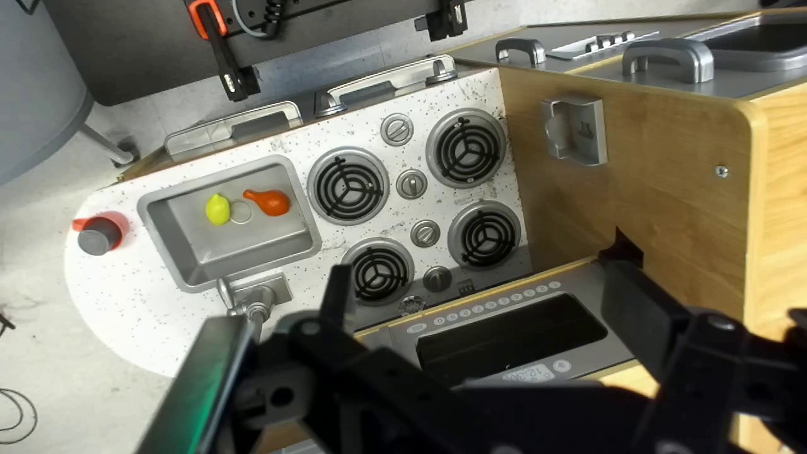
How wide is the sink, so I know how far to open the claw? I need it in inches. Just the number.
9.8
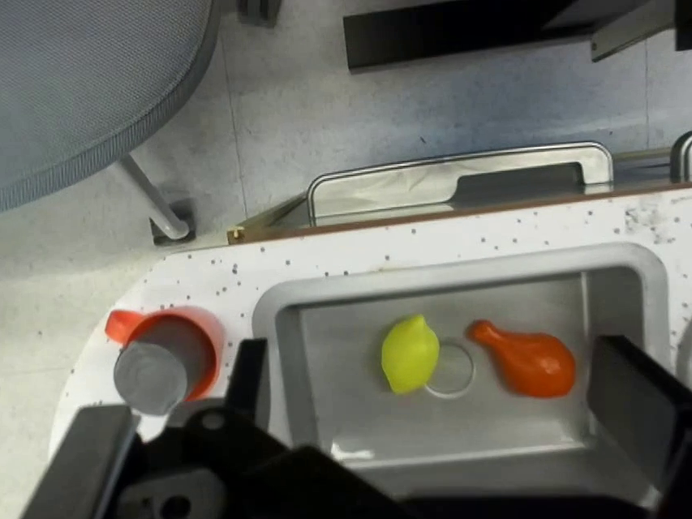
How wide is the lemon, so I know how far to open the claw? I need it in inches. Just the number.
1.7
